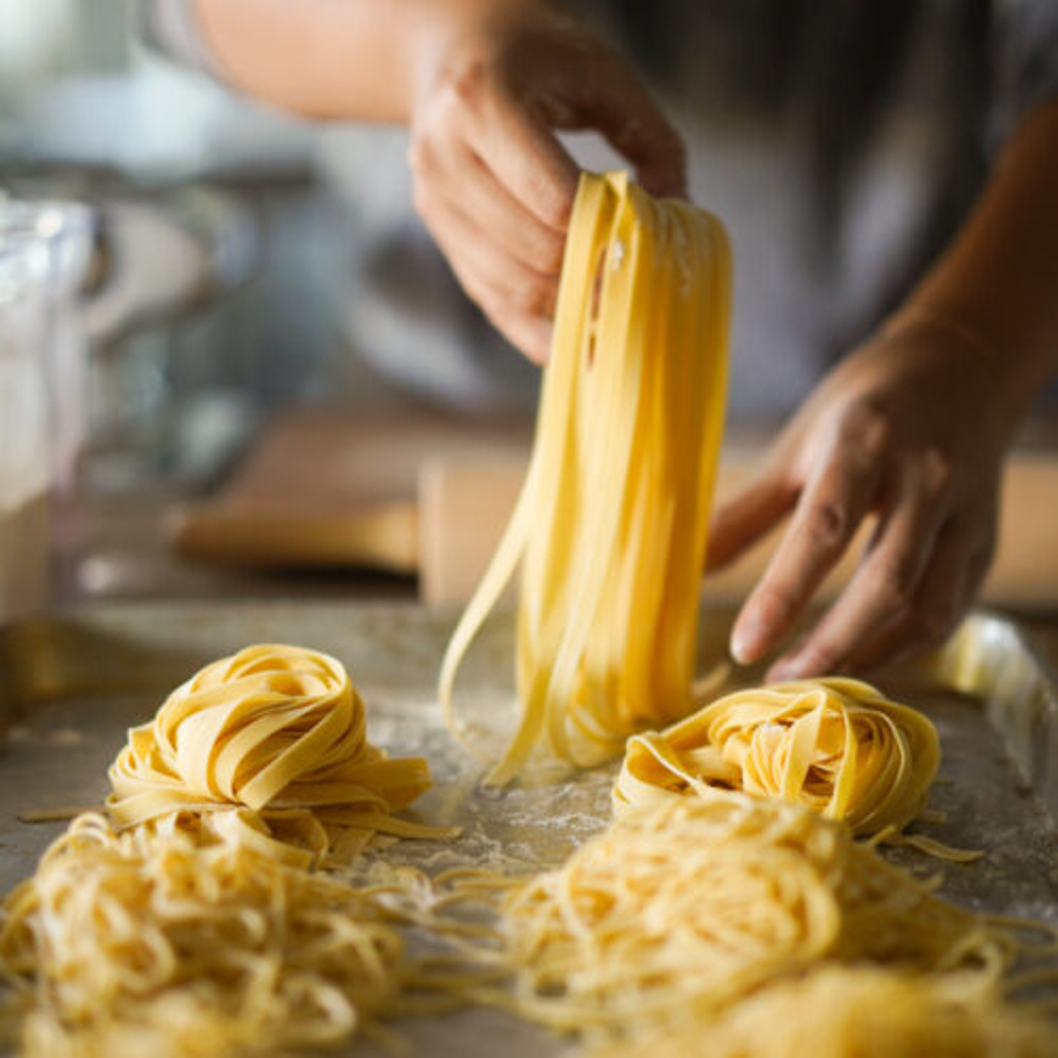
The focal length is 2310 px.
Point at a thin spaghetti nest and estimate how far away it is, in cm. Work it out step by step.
Position in the image: (720, 917)
Edges: (508, 934), (1008, 934)
Apparent size = 1008 - 508 = 500 px
Actual size: about 14.7 cm
Depth = focal length * actual size / apparent size = 2310 * 14.7 / 500 = 67.9 cm
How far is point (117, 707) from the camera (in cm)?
88.9
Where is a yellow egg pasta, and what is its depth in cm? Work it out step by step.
Position in the image: (614, 479)
Edges: (572, 762), (665, 199)
Apparent size = sqrt((665 - 572)^2 + (762 - 199)^2) = 571 px
Actual size: about 21.0 cm
Depth = focal length * actual size / apparent size = 2310 * 21.0 / 571 = 85.0 cm
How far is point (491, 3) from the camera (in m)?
0.887
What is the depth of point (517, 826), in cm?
77.4
